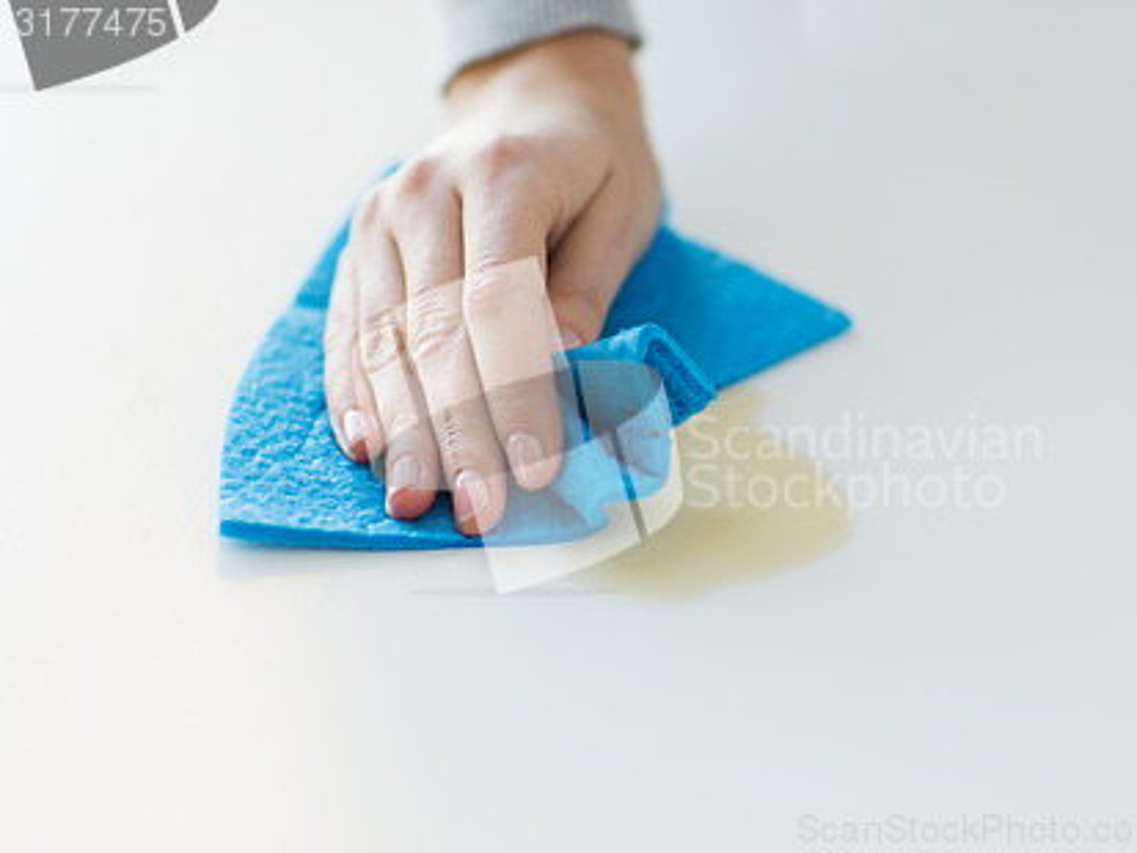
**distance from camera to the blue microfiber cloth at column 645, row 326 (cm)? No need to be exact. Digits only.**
81

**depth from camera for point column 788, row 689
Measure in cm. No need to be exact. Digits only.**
77

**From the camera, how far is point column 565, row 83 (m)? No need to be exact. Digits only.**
1.02

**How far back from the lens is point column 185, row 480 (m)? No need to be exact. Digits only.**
0.86

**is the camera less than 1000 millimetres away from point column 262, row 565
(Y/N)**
Y

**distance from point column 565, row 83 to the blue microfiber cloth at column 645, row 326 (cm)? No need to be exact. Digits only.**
25

